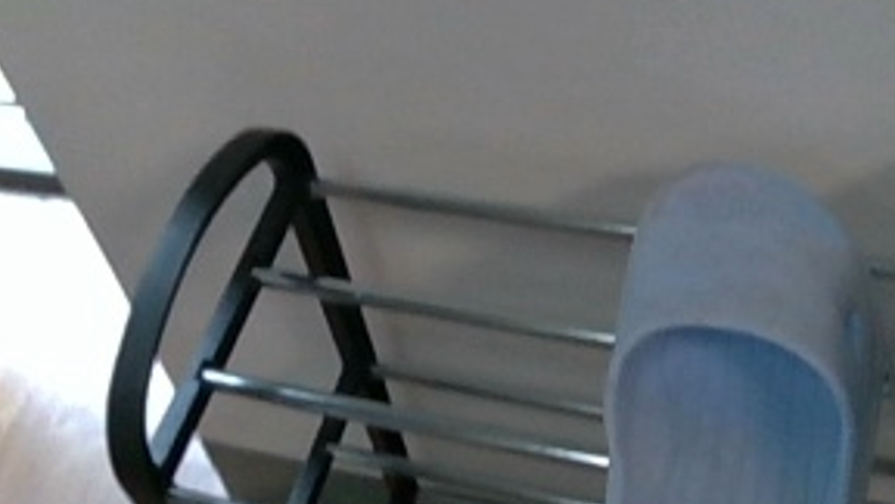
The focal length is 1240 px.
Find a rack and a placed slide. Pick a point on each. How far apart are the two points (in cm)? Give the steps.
Rack: at (206, 362), depth ≈ 53.6 cm
Placed slide: at (728, 455), depth ≈ 45.0 cm
Gap in the image plane ≈ 20.4 cm
Depth gap = 53.6 - 45.0 = 8.6 cm
Distance = √(gap in the image plane² + depth gap²) = √(20.4² + 8.6²) = 22.1 cm
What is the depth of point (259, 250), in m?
0.57
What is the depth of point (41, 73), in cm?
62.0
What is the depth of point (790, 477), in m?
0.44
